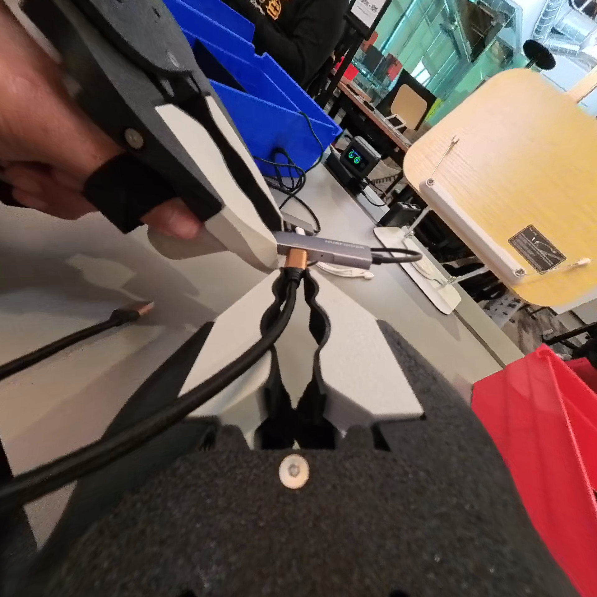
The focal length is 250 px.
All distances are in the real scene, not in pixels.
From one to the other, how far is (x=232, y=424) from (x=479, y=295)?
2613mm

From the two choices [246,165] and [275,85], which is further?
[275,85]

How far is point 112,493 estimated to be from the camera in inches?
1.96

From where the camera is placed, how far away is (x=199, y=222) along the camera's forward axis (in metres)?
0.124

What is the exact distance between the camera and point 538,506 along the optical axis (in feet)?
0.573

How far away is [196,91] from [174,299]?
13.5cm

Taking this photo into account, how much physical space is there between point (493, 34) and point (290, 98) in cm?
659.2

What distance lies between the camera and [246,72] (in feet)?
1.500

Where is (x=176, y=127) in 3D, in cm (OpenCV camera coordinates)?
(-4.8, -6.7, 9.8)

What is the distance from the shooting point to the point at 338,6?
980mm

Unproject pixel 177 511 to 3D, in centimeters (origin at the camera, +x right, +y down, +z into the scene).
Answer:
(-2.1, 3.8, 4.4)

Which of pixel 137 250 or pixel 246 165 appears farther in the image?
pixel 137 250

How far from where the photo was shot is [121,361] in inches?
6.09

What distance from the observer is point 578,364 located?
10.374 feet

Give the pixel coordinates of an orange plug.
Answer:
(294, 259)

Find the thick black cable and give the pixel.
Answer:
[194, 396]

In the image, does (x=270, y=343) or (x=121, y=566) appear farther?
(x=270, y=343)

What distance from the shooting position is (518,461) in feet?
0.703

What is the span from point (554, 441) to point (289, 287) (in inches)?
10.12
